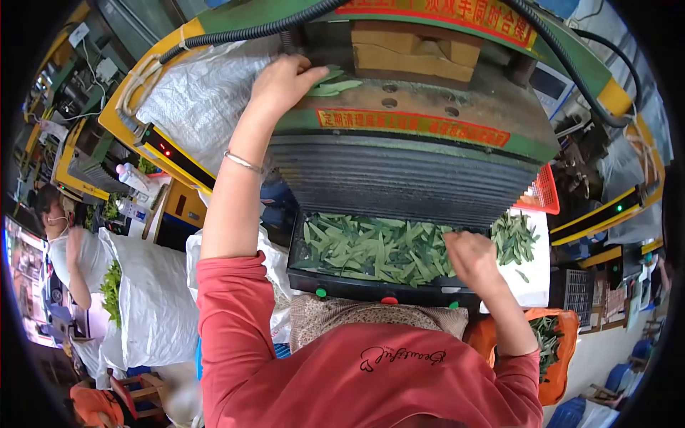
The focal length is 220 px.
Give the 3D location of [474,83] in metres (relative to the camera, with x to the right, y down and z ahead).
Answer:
(0.207, -0.211, 0.259)

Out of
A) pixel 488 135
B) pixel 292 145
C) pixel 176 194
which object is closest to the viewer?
pixel 488 135

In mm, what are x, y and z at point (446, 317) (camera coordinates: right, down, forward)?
(249, 249, 452)

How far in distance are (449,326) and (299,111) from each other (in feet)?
1.780

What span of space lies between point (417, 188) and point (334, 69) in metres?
0.247

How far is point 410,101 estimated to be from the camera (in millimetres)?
254

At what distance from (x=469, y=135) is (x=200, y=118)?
0.401 meters

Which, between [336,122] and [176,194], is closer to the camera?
[336,122]

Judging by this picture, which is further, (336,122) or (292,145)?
(292,145)

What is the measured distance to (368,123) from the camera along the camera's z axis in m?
0.282

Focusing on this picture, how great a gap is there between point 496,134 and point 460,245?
0.557ft

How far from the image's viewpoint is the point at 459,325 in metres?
0.456

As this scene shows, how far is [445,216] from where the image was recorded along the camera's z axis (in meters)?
0.462

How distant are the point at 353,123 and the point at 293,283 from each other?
0.517m

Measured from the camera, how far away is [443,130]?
0.868ft

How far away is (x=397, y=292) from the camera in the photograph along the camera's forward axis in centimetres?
47.1

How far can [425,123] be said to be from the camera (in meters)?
0.265

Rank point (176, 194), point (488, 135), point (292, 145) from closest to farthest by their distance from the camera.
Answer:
point (488, 135)
point (292, 145)
point (176, 194)

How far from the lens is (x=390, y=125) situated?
27.8 cm

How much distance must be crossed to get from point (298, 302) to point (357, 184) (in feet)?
1.076

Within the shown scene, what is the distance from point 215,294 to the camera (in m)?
0.197

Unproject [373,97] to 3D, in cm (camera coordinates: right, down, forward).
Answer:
(3.8, -15.6, 26.0)

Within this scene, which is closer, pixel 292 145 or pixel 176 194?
pixel 292 145
